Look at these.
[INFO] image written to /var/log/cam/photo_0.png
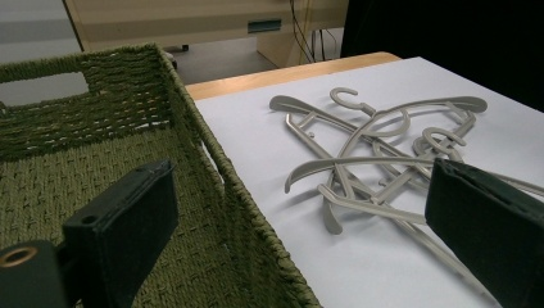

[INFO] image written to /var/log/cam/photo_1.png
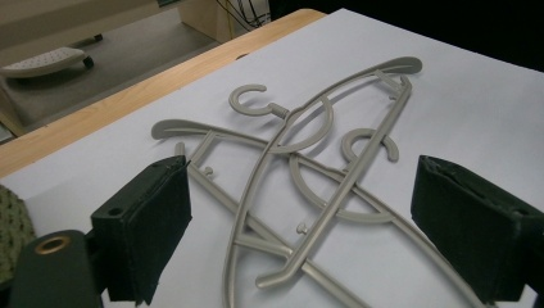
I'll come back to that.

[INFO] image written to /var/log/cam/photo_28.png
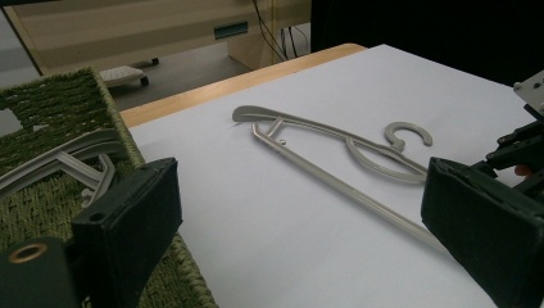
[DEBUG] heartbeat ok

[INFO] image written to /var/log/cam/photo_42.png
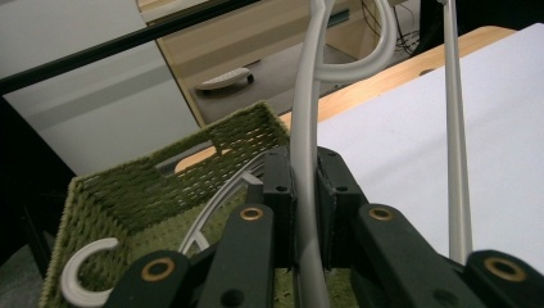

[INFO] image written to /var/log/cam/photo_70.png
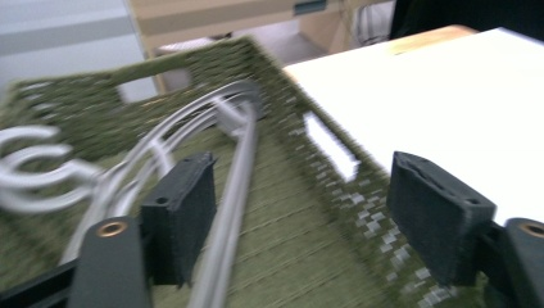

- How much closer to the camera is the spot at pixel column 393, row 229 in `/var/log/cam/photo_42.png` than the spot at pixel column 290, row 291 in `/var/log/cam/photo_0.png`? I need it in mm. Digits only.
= 58
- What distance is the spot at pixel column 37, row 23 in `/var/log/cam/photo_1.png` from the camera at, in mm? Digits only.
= 1058
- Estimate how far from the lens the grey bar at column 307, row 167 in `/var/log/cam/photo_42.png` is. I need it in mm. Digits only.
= 94
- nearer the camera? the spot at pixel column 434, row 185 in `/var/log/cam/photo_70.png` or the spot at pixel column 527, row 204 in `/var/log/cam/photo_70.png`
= spot at pixel column 434, row 185 in `/var/log/cam/photo_70.png`
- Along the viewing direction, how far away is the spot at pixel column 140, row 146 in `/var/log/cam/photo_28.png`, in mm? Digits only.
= 382
